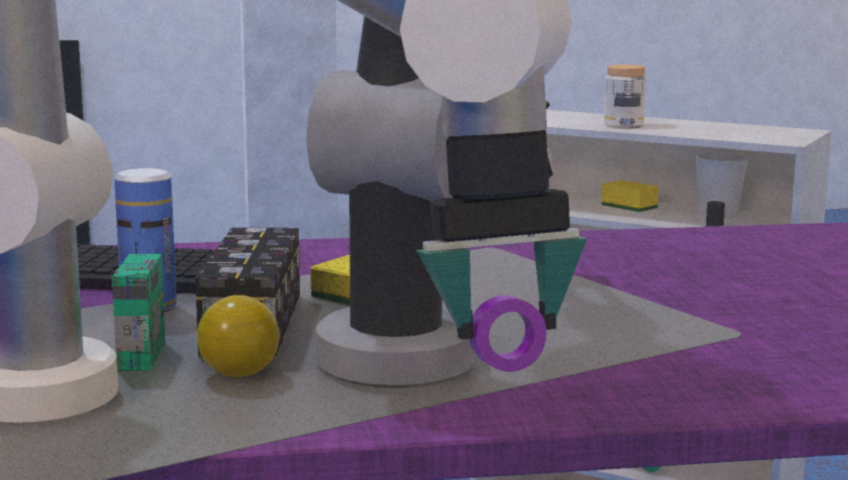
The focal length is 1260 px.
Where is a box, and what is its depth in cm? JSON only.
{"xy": [138, 312], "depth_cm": 103.1}
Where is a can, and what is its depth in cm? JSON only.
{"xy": [147, 221], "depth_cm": 117.6}
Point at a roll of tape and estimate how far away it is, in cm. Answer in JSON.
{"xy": [529, 343], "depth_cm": 84.8}
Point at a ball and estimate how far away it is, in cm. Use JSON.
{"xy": [238, 336], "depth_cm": 99.4}
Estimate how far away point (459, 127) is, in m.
0.809
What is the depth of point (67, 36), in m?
4.295
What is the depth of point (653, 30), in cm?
489.5
